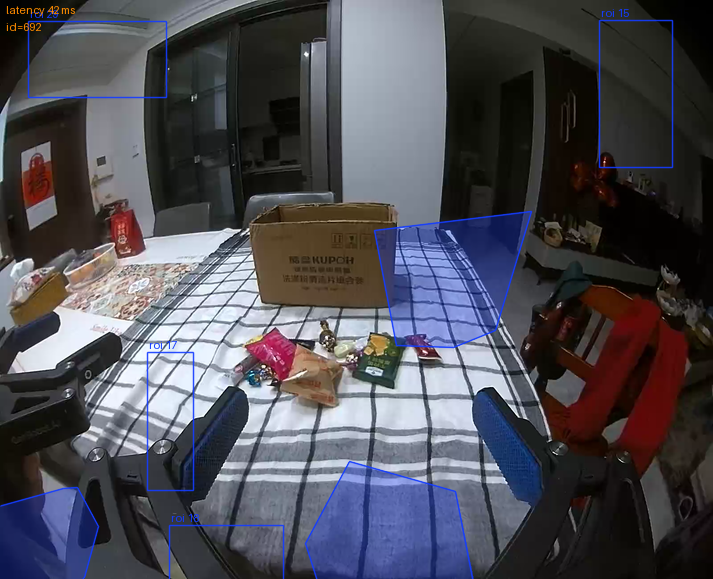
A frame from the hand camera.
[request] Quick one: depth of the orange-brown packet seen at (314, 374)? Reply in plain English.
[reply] Depth: 29.2 cm.
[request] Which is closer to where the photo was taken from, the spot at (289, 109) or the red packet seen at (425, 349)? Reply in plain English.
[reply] The red packet seen at (425, 349) is closest.
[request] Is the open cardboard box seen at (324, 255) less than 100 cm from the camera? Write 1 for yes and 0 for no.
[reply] 1
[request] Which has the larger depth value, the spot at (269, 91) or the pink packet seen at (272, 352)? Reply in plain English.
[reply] Looks like the spot at (269, 91).
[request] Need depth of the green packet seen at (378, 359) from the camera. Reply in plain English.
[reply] Estimated at 34.2 cm.
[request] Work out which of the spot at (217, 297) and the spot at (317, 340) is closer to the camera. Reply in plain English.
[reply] I'd say the spot at (317, 340).
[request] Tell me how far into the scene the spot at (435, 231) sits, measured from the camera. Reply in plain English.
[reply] It's roughly 84.5 cm from the lens.
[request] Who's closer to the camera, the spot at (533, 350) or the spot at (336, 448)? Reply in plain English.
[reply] The spot at (336, 448) is in front.
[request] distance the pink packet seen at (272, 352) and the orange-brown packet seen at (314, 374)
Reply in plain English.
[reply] Best guess: 6.7 cm.
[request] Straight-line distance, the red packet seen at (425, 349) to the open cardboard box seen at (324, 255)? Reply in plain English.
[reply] About 20.3 cm, straight-line.
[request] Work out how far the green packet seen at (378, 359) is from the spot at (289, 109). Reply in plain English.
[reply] My estimate is 388.3 cm.
